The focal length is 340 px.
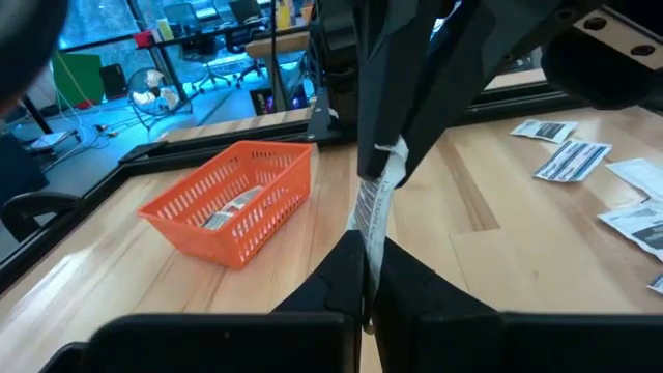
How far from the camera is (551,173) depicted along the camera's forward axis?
0.338 metres

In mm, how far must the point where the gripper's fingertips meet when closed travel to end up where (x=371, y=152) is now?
34

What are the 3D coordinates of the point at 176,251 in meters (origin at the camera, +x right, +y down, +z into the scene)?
(-0.166, 0.065, 0.353)

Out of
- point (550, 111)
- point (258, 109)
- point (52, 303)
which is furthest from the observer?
point (258, 109)

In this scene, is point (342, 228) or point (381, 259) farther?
point (342, 228)

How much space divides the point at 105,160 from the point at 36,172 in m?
0.540

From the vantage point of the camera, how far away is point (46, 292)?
33.6 centimetres

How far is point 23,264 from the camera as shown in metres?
0.373

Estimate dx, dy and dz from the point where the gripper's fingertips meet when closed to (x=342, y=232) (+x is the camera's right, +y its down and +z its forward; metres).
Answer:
(-0.002, 0.023, 0.217)

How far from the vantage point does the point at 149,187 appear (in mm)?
502

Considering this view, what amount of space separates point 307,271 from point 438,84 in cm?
22.7

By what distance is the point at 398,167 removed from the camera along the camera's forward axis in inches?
3.65

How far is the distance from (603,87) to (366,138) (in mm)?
87

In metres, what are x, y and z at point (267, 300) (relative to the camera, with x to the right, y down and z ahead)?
(-0.054, 0.091, 0.272)

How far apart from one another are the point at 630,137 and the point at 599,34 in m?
0.358

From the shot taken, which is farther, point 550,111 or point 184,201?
point 550,111

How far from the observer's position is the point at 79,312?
0.302 metres

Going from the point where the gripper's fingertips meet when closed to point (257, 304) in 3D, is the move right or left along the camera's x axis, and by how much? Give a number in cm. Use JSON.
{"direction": "left", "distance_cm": 7.2}

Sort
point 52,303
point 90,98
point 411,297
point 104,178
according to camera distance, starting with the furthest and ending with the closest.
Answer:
point 90,98 > point 104,178 > point 52,303 > point 411,297

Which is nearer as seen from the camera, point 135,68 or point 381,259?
point 381,259

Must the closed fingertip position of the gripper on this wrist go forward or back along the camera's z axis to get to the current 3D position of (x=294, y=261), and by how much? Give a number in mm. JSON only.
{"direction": "forward", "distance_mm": 196}

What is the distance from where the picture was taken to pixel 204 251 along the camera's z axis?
31.1cm

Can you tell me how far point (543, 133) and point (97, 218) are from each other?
1.928 feet

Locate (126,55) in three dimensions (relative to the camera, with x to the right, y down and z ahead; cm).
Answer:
(-237.4, -154.0, 381.1)

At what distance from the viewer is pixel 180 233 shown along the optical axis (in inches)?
11.99

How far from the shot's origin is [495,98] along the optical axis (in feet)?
1.626

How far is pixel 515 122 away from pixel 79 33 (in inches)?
185.71
